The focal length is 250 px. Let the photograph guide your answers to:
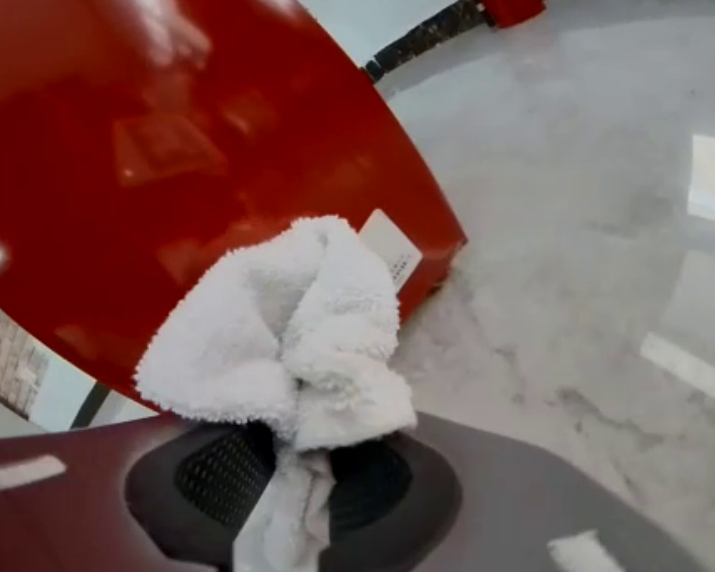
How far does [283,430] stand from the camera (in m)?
0.082

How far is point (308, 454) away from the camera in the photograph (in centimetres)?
8.9

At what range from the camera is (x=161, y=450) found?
49 millimetres

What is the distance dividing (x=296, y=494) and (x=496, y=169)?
21.8cm

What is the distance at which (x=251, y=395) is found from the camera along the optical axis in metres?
0.076

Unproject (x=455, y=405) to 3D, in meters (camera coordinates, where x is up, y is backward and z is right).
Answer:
(-0.049, -0.101, 0.042)

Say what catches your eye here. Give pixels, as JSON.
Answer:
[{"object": "white cloth", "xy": [288, 331]}]

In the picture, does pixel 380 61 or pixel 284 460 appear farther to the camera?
pixel 380 61

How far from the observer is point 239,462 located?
2.89 inches

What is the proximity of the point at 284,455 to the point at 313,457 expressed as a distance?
0.038ft

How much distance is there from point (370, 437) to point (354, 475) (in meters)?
0.021

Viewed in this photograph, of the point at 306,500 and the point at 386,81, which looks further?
the point at 386,81

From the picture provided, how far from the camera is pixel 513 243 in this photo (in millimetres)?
125

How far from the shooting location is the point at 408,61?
0.783 meters

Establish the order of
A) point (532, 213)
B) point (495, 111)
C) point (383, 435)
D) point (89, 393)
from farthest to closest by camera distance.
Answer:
point (89, 393) → point (495, 111) → point (532, 213) → point (383, 435)

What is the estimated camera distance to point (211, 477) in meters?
0.058

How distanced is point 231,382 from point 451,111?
0.345m

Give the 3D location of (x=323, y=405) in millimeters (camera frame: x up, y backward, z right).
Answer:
(-42, -84, -11)
